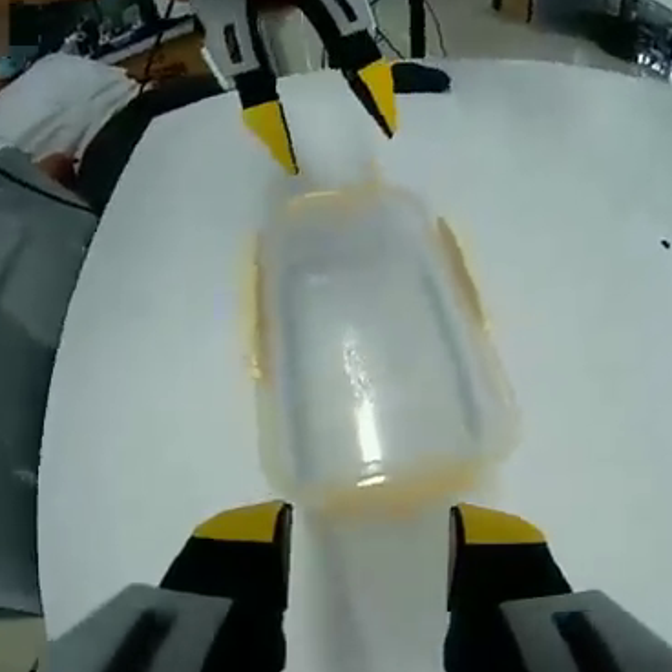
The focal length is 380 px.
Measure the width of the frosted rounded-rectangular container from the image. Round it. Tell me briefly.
0.16 meters
